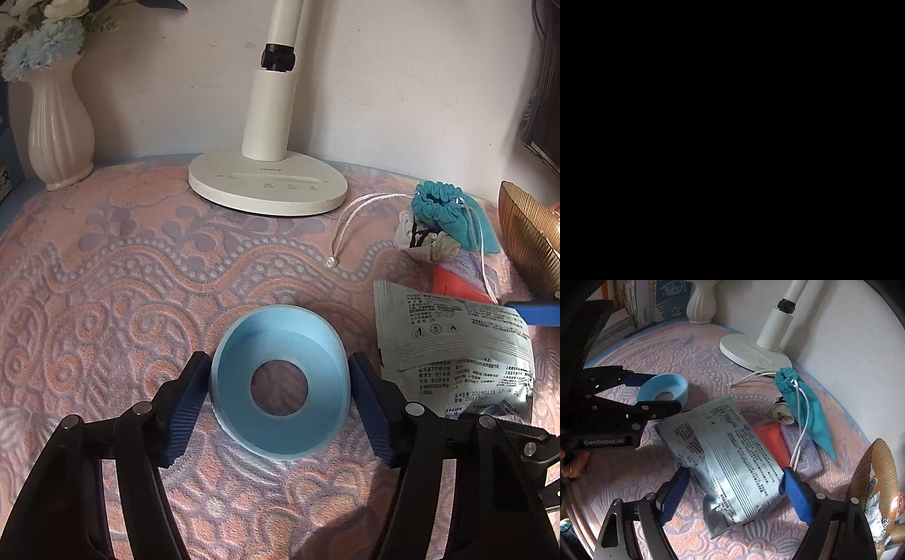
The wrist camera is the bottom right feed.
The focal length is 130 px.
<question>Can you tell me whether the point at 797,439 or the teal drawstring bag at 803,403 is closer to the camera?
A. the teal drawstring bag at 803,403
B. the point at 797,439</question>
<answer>A.</answer>
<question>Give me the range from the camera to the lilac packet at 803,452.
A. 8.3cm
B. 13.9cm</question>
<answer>B.</answer>
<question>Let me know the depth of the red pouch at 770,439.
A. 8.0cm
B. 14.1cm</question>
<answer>B.</answer>
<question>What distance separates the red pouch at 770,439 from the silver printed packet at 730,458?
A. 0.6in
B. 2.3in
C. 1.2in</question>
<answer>B.</answer>
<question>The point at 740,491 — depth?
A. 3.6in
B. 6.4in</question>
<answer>A.</answer>
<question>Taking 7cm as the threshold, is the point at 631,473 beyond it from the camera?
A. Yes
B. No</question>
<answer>A.</answer>
